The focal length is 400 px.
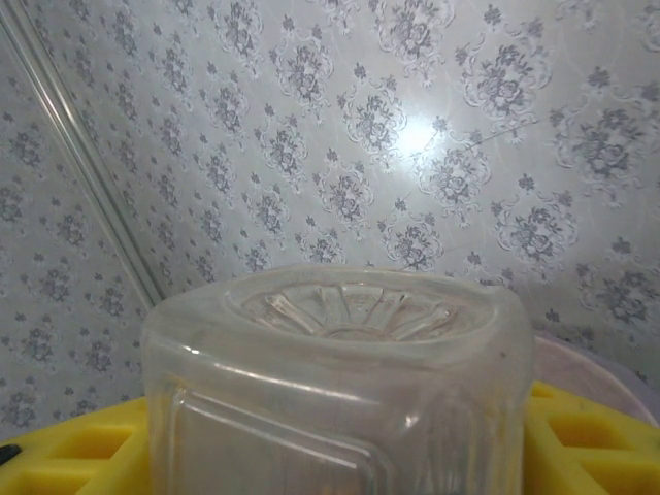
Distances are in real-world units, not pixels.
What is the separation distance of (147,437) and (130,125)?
0.590 m

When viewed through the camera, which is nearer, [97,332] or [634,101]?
[634,101]

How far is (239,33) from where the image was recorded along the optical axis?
0.408 metres

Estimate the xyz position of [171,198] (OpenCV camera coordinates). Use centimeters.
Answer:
(-23.3, -7.2, 58.7)

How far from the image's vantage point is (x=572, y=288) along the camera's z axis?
0.346 meters

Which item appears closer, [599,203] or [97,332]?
[599,203]

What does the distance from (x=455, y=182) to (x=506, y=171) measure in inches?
1.74

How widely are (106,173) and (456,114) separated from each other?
21.78 inches

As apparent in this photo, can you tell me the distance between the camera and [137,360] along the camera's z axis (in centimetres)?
67.6

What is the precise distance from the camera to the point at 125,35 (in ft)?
1.614

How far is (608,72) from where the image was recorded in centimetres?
27.2

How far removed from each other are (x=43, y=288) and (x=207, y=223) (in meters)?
0.260

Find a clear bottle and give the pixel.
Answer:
[341, 381]

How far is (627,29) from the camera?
0.848ft

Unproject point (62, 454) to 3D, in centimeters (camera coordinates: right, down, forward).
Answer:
(-4.2, 3.2, 6.2)

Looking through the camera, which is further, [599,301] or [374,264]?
[374,264]

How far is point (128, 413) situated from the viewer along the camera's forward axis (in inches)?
2.91

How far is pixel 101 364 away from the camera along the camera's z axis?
24.81 inches
